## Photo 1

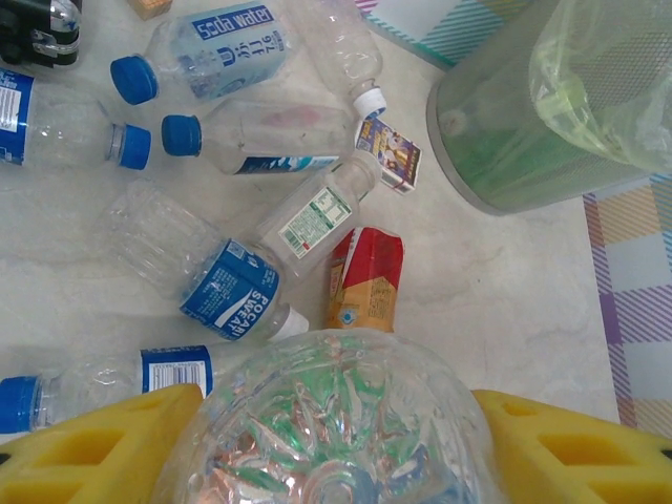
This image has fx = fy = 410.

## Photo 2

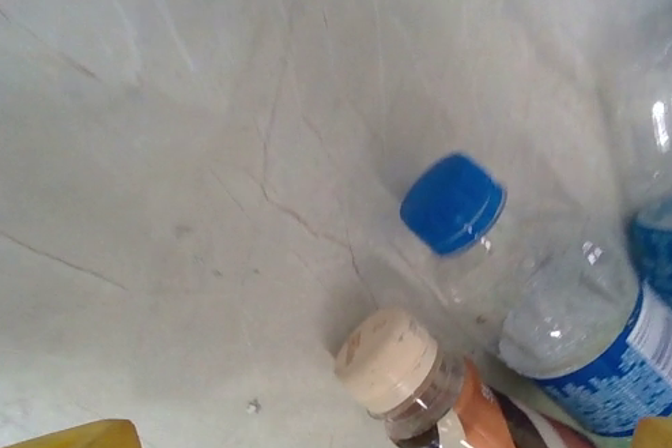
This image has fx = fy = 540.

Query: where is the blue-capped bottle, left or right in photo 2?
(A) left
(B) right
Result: (B)
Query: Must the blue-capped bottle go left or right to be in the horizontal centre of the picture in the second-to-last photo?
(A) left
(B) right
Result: (B)
